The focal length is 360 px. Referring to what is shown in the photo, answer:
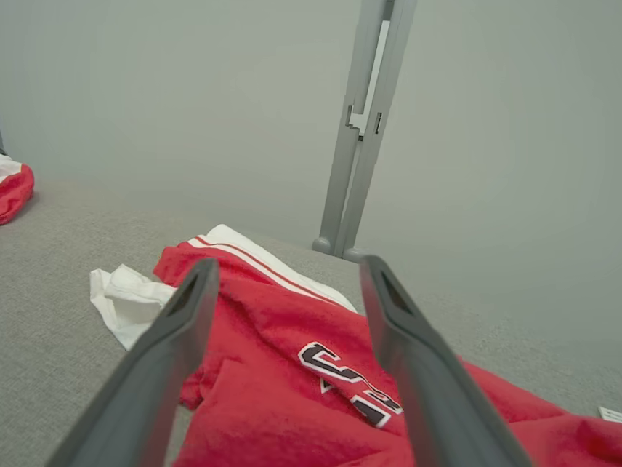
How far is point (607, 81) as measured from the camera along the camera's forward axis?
51.7cm

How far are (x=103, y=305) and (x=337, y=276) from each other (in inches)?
9.05

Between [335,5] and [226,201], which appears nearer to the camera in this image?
[335,5]

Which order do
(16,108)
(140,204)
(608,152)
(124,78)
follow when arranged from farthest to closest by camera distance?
(16,108)
(124,78)
(608,152)
(140,204)

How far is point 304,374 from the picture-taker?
21.8 cm

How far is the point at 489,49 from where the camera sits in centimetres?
54.4

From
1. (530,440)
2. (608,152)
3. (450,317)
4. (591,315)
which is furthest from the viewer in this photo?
(591,315)

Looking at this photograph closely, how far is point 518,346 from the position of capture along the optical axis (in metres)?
0.341

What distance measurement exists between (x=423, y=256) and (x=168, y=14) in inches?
26.43

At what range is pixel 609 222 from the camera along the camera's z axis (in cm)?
57.8

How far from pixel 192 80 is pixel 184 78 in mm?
20

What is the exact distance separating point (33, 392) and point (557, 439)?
0.316m

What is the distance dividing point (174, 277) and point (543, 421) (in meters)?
0.254

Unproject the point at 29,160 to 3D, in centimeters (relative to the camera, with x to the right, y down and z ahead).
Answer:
(-79.9, -20.9, 94.1)

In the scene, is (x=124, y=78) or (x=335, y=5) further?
(x=124, y=78)

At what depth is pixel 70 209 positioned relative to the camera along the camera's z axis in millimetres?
424

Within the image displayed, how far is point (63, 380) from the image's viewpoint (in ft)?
0.710

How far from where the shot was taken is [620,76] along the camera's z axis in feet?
1.674

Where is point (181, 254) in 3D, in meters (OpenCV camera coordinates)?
(-0.099, 0.017, 0.267)

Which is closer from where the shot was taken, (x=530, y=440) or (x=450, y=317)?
(x=530, y=440)

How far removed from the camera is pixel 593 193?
22.47 inches

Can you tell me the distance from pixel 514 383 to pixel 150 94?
796 mm

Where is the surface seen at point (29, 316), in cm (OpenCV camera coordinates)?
(-22.0, 6.5, 25.7)
